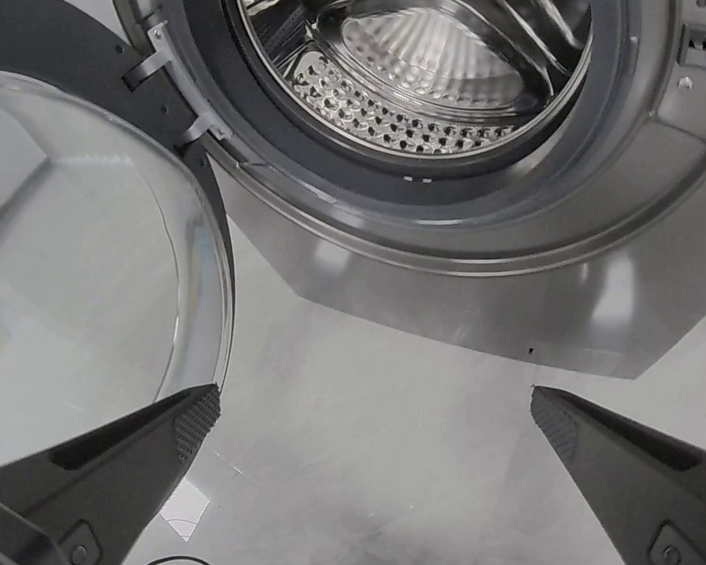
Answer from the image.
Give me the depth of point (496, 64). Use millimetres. It's 367 millimetres away.
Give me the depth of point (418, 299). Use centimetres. About 42.4 centimetres.
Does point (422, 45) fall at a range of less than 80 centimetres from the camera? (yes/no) Yes.
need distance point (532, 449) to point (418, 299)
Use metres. Roughly 0.272 metres.
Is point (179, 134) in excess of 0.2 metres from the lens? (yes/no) Yes.
